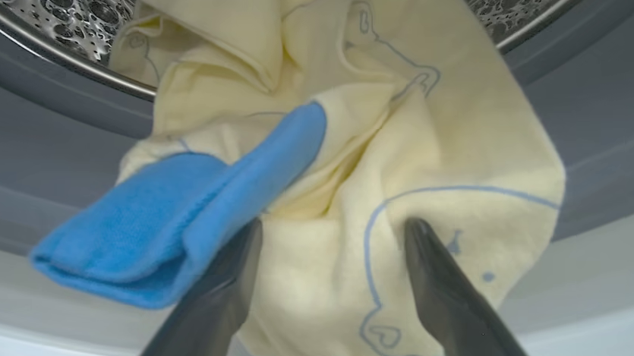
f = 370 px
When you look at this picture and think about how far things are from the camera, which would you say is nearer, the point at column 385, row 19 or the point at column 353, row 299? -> The point at column 353, row 299
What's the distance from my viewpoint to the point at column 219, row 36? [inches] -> 6.0 in
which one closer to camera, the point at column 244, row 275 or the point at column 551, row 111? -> The point at column 244, row 275
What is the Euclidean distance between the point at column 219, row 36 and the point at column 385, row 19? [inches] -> 2.8 in
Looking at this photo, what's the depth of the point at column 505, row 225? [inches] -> 4.0 in
